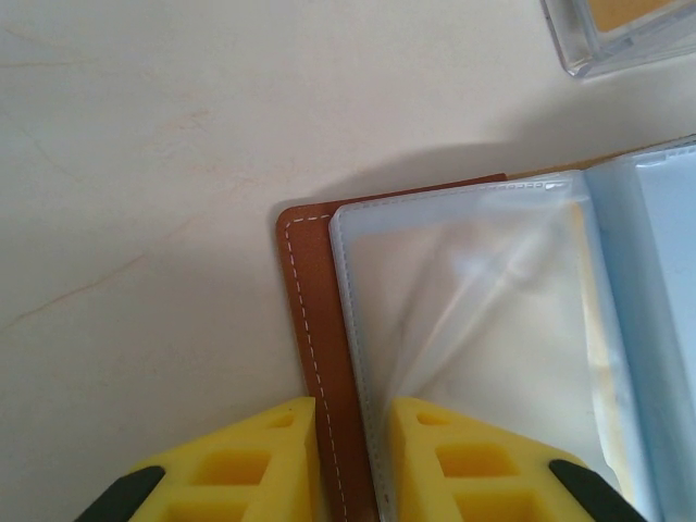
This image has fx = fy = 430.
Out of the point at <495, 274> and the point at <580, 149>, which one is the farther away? The point at <580, 149>
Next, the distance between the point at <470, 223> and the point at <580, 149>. About 0.06 metres
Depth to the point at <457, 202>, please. About 0.10 metres
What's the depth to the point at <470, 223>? About 0.10 metres
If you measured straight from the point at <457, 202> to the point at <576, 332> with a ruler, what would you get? About 0.04 metres
